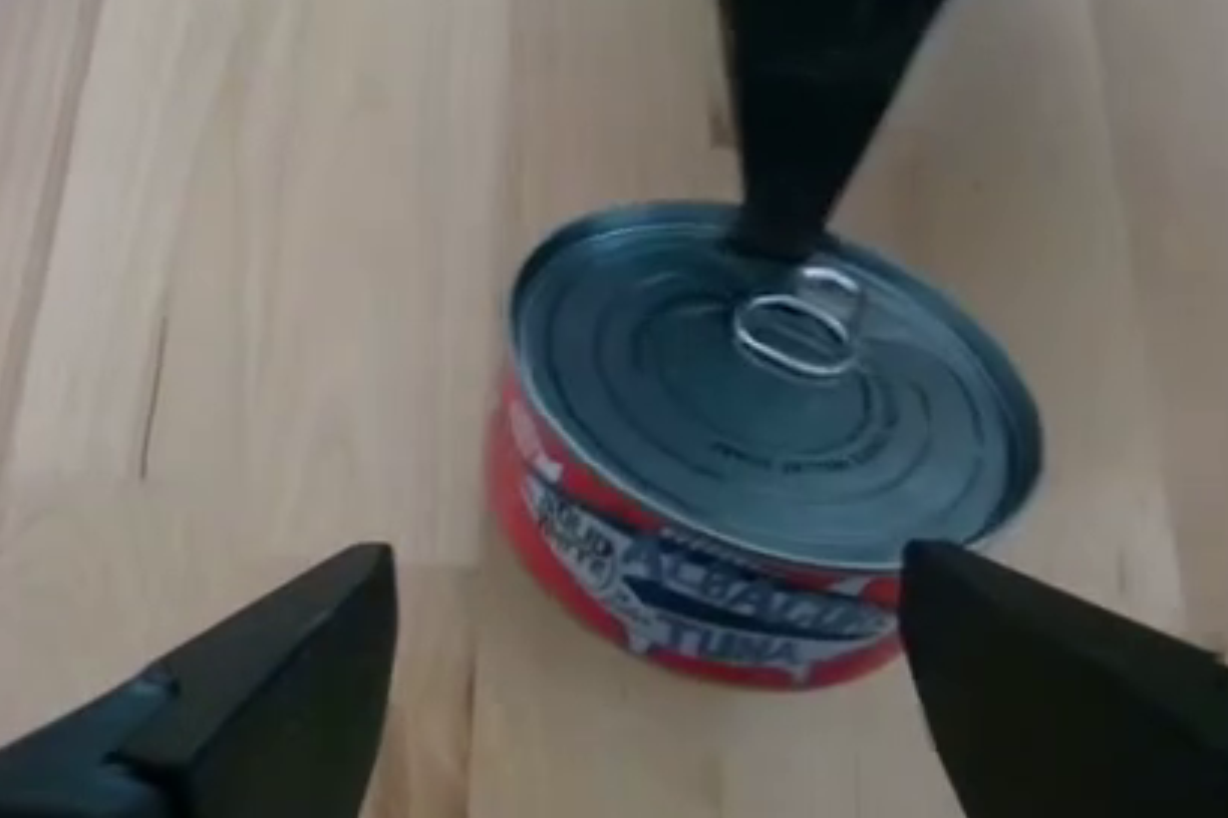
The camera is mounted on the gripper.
Ignore everything else; how wide is the red-labelled tuna can at pixel column 769, row 422? Round it.
3 in

Give me the depth of the red-labelled tuna can at pixel column 769, row 422. Round it.
6 in

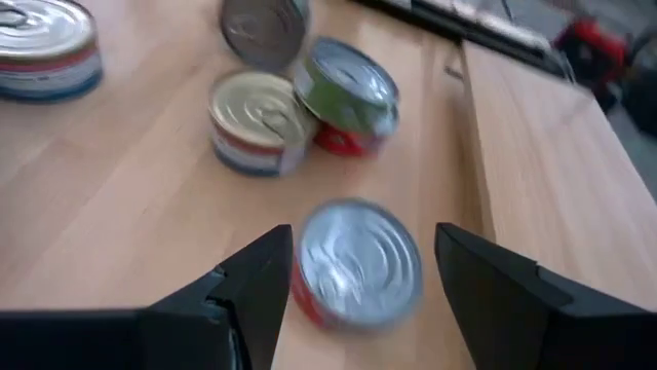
Ignore everything else; how wide is the blue-and-red salmon can at pixel column 263, row 123? Round it.
3 in

Give me the depth of the tin at pixel column 356, row 267. Round it.
8 in

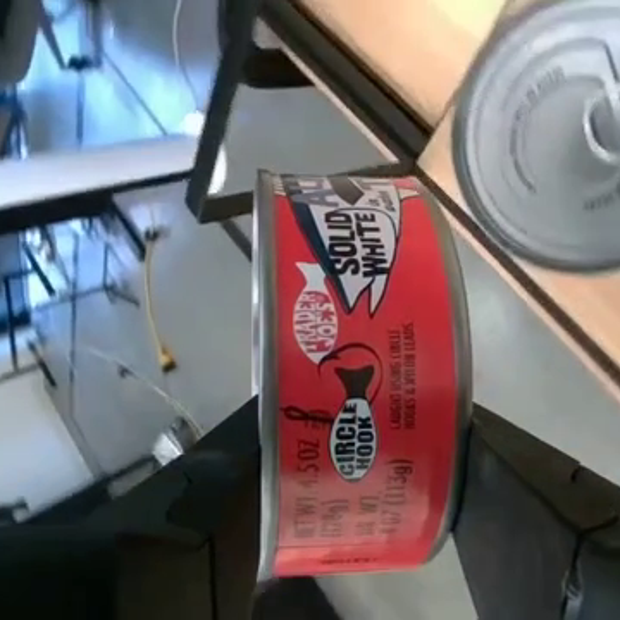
Give me the depth of the silver tin lid at pixel column 584, row 212. Round it.
7 in

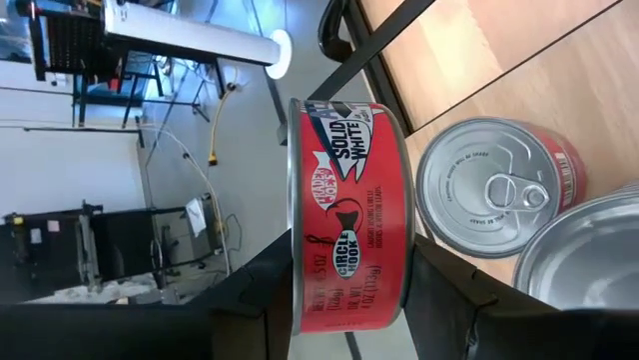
Give me the depth of the red can at pixel column 351, row 200. Round it.
3 in

